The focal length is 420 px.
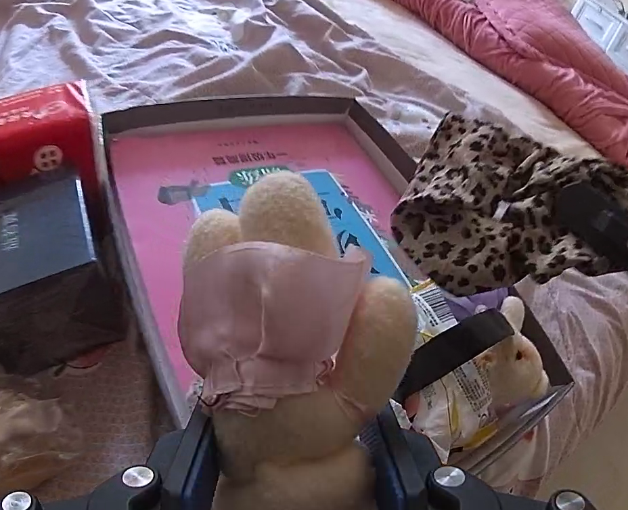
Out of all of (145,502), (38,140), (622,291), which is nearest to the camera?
(145,502)

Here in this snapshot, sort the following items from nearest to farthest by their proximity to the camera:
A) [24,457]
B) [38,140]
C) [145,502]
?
1. [145,502]
2. [24,457]
3. [38,140]

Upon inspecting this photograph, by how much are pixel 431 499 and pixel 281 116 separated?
327mm

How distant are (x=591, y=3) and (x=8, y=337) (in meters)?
2.43

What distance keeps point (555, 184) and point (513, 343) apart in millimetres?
104

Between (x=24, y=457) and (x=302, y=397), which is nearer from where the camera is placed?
(x=302, y=397)

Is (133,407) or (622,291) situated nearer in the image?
(133,407)

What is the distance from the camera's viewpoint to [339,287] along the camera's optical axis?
9.5 cm

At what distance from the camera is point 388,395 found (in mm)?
97

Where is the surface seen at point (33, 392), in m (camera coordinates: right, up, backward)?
(-0.124, -0.058, -0.146)

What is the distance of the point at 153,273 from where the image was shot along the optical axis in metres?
0.23

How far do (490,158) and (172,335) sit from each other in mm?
178

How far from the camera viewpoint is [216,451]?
0.304ft

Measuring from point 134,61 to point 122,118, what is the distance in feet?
0.57

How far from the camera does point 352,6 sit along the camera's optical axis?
0.74 m

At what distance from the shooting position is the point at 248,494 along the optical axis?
0.09 meters

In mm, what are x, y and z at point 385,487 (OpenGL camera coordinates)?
(17, -52, -82)

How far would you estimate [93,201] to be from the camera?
0.699ft

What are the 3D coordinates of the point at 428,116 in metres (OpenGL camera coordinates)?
(0.133, 0.162, -0.453)

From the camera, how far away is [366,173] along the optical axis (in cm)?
34.2

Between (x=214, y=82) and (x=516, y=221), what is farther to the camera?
(x=214, y=82)

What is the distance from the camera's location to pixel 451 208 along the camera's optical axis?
0.17 meters

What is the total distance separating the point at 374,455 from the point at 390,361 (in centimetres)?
2.4
